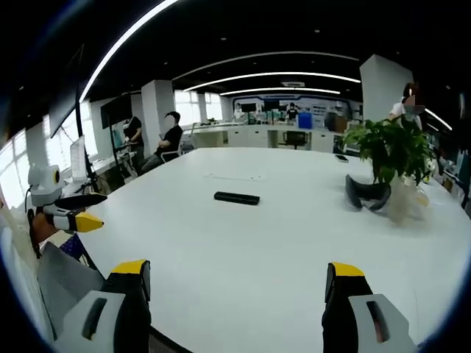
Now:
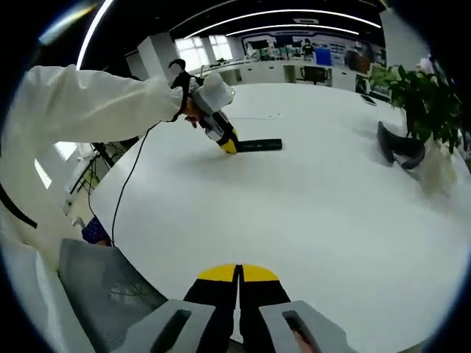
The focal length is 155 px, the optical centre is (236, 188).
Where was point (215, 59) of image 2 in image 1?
[207, 118]
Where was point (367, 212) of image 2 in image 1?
[337, 249]
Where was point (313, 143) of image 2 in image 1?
[288, 199]
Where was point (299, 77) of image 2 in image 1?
[282, 142]
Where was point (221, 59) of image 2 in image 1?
[212, 118]
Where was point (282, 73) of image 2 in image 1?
[266, 137]
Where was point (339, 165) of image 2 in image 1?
[311, 215]
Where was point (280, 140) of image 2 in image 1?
[258, 198]
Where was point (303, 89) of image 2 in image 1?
[283, 153]
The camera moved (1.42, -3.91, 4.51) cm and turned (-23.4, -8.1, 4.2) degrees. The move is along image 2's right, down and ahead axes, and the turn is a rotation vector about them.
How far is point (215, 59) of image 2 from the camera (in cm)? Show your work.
Match in image 1: (207, 118)
Lens distortion: too large to triangulate
Depth ≈ 361.6 cm
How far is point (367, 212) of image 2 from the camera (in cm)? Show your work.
Match in image 1: (337, 249)
Lens distortion: too large to triangulate
Depth ≈ 21.2 cm
